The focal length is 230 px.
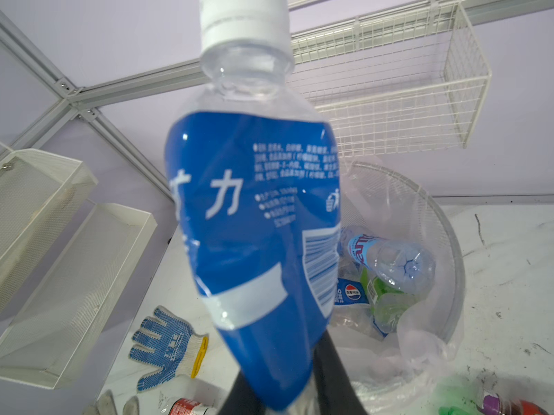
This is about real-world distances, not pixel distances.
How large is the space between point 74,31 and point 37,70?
13.6 cm

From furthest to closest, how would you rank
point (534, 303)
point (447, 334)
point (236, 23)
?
point (534, 303) → point (447, 334) → point (236, 23)

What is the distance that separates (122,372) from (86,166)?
46.3 cm

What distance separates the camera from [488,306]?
413 millimetres

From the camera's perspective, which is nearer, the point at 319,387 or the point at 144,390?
the point at 319,387

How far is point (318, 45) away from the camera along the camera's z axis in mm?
339

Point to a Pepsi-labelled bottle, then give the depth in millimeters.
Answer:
(351, 292), 387 millimeters

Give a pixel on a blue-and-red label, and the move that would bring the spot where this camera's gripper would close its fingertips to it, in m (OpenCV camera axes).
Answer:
(360, 248), offset (0.109, 0.004, 0.214)

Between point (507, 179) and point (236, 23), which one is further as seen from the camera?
point (507, 179)

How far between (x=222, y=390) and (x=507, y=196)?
74.1cm

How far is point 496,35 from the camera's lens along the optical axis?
295 mm

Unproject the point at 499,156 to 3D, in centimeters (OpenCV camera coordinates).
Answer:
(44.6, -9.6, 44.1)

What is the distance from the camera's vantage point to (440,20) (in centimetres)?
28.5

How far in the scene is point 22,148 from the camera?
48.0cm

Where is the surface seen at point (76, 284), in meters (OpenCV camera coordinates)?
(-0.443, 0.159, 0.549)

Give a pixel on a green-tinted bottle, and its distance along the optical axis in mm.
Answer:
[385, 309], 341 mm

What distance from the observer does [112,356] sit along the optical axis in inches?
25.02

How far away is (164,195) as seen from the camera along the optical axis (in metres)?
0.799

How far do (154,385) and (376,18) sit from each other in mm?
769

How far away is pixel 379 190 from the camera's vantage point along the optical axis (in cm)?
32.2
